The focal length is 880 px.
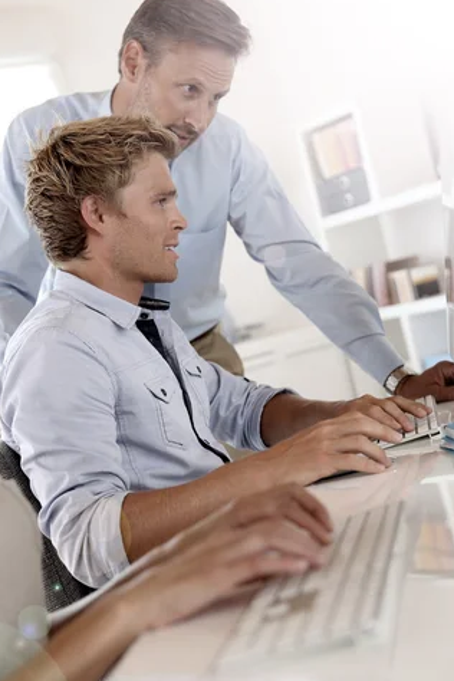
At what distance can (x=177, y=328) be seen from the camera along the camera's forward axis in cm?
101

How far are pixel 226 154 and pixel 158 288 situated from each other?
169 millimetres

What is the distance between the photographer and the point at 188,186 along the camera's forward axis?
99 centimetres

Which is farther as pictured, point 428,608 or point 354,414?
point 354,414

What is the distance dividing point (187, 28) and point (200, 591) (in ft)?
2.12

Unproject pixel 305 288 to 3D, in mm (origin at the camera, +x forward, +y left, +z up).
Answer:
(1037, -92, 62)

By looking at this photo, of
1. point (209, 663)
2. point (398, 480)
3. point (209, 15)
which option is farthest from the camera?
point (209, 15)

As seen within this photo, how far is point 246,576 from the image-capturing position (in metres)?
0.54

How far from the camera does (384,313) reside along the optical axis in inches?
41.9

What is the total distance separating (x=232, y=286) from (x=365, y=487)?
31 centimetres

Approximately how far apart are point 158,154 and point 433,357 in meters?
0.42

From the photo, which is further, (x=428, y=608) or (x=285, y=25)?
(x=285, y=25)

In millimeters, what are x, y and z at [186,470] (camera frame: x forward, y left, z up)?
(967, 45, -143)

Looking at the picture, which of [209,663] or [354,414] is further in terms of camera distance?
[354,414]

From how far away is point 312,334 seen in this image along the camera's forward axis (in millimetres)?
1030

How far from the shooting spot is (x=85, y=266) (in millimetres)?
945

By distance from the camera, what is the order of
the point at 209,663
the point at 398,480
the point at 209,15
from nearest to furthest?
the point at 209,663, the point at 398,480, the point at 209,15

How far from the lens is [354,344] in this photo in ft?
3.42

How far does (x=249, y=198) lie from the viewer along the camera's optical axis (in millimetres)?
1014

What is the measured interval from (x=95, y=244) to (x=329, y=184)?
289 mm

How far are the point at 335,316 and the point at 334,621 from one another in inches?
24.2

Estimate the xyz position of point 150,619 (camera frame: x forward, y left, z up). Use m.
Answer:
(0.53, 0.05, -0.17)

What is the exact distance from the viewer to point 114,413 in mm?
907
